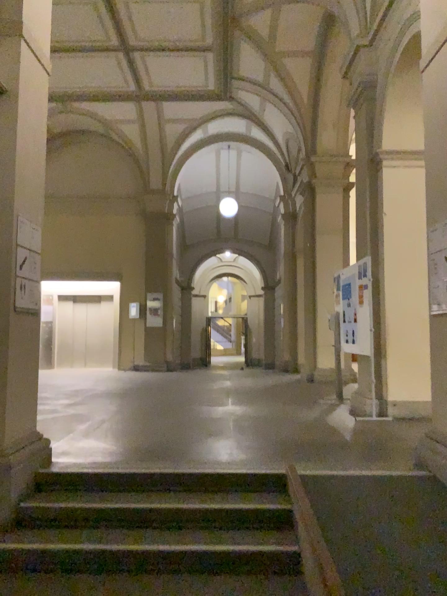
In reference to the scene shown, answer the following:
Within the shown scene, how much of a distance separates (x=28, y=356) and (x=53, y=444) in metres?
1.37

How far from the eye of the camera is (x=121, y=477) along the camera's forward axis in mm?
3646

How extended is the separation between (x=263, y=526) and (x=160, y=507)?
2.33ft

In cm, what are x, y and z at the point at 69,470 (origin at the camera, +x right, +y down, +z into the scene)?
(-115, 135, 375)

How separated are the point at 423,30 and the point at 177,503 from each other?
3.99 meters

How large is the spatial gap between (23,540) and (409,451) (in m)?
2.85

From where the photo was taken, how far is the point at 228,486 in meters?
3.59

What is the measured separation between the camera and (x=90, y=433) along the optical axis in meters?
4.86

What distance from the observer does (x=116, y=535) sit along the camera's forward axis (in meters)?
3.11

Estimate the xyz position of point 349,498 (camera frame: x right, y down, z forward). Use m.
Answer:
(0.80, 1.30, 3.13)

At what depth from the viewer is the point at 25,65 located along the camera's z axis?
11.8ft

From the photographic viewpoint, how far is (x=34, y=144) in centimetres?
361

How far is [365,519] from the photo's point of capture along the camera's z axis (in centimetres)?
284

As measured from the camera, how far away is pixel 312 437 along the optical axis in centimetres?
489

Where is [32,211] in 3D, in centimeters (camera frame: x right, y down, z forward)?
(-135, -56, 352)

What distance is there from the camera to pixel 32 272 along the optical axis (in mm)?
3543

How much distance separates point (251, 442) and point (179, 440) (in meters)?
0.69

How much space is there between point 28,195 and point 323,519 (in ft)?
9.32
